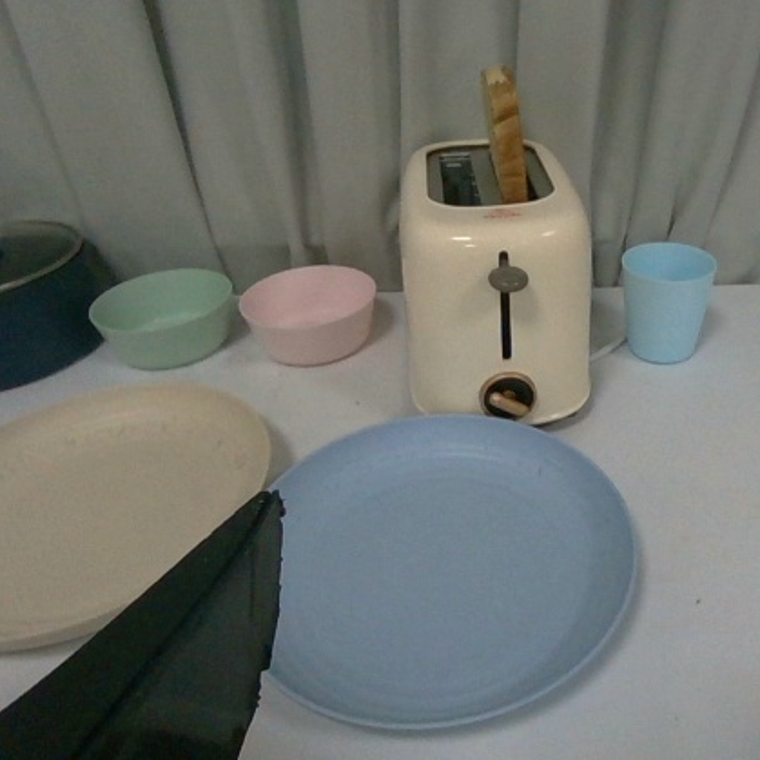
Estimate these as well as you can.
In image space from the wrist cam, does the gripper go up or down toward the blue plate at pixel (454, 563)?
Down.
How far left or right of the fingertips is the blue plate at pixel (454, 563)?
0.029 m to the left, approximately.
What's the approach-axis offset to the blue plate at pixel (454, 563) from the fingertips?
About 0.220 m.
